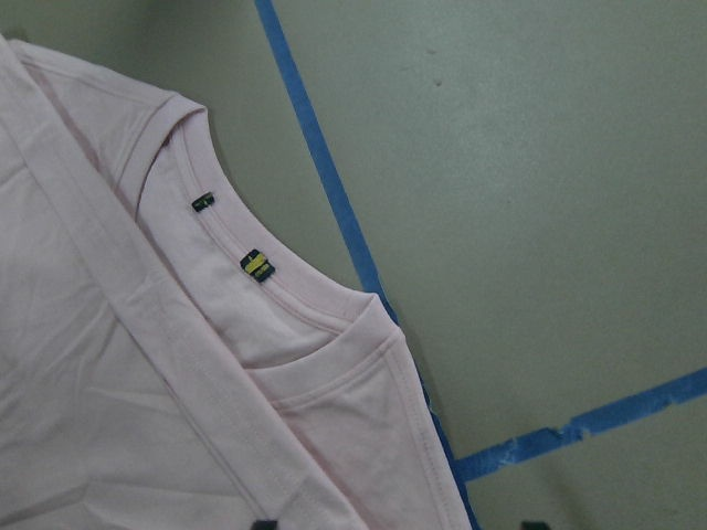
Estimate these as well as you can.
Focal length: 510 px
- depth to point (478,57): 11.0 in.
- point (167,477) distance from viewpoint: 9.5 in.
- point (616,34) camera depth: 10.6 in.
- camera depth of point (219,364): 9.9 in.
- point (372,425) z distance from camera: 9.3 in.
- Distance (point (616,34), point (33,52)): 14.0 in.
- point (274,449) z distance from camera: 9.4 in.
